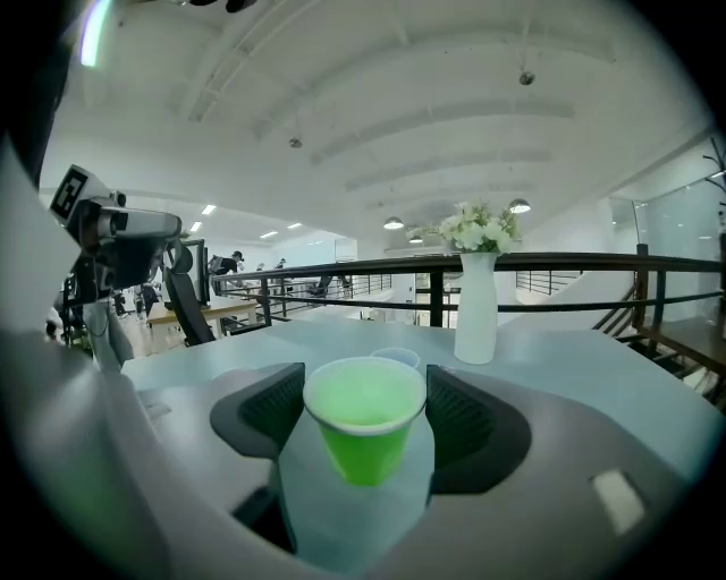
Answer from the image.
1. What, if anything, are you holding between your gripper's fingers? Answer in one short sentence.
I have a green cup with a pale rim between my gripper's fingers.
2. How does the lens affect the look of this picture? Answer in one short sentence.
The wide fisheye lens bends straight lines and leaves the corners dark.
3. Depth ordering question: the spot @ (396, 355) in front of the surface at (424, 131) relative to the camera? Reply YES or NO.
YES
4. Given 9 in, is the surface at (464, 258) nearer the camera than that? Reply YES or NO.
NO
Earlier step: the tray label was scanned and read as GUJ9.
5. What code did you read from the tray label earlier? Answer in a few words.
The code was GUJ9.
6. does the surface at (344, 185) exceed 140 in in distance from the camera
Reply YES or NO.
YES
7. is the surface at (302, 327) more distant from the lens than the surface at (488, 322)
Reply YES or NO.
YES
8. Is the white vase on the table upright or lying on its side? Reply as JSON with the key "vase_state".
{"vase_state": "upright"}
